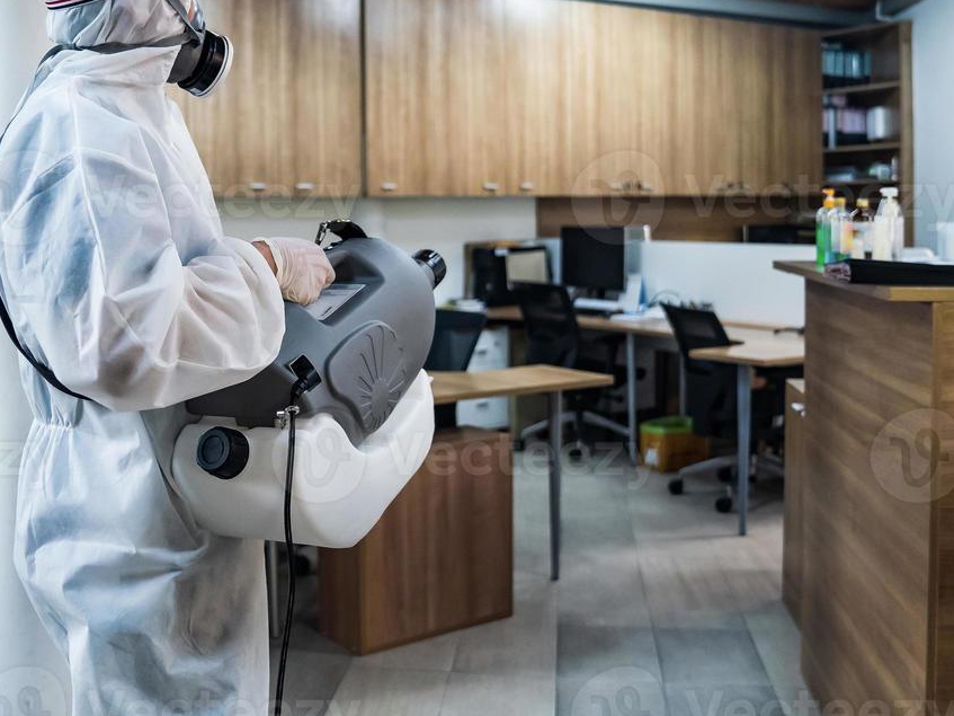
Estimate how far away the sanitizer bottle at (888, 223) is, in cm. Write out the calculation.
Endpoints: (891, 186), (887, 259)
Actual span ≈ 18.2 cm
Span in pixels = √((891 - 887)² + (259 - 186)²) = 73 px
Focal length ≈ 1030 px
Depth = focal length × actual span / span in pixels = 1030 × 18.2 / 73 = 256.8 cm
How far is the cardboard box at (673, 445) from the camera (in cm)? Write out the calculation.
Endpoints: (638, 445), (707, 445)
Actual span ≈ 36.3 cm
Span in pixels = 707 - 638 = 69 px
Depth = focal length × actual span / span in pixels = 1030 × 36.3 / 69 = 541.9 cm
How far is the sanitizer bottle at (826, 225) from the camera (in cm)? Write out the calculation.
Endpoints: (832, 188), (823, 267)
Actual span ≈ 21.0 cm
Span in pixels = √((832 - 823)² + (267 - 188)²) = 80 px
Depth = focal length × actual span / span in pixels = 1030 × 21.0 / 80 = 270.4 cm
